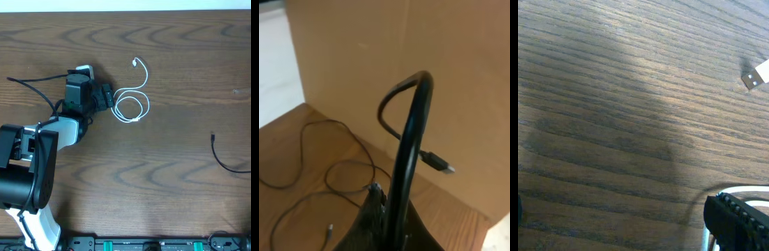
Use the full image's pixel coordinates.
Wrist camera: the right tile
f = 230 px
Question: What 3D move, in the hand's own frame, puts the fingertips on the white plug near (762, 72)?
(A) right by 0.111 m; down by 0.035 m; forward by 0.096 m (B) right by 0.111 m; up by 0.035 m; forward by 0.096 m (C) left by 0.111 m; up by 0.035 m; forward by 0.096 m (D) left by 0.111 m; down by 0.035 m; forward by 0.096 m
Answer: B

